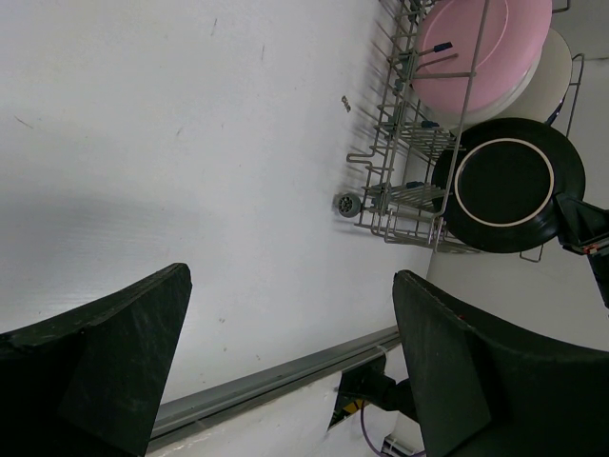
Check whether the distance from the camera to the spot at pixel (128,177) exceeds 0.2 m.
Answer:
yes
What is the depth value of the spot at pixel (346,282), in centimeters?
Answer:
65
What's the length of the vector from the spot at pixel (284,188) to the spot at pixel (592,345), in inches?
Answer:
30
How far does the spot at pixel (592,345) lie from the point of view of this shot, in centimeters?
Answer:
79
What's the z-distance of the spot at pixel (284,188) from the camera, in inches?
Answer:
18
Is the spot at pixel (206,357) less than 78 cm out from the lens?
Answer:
yes
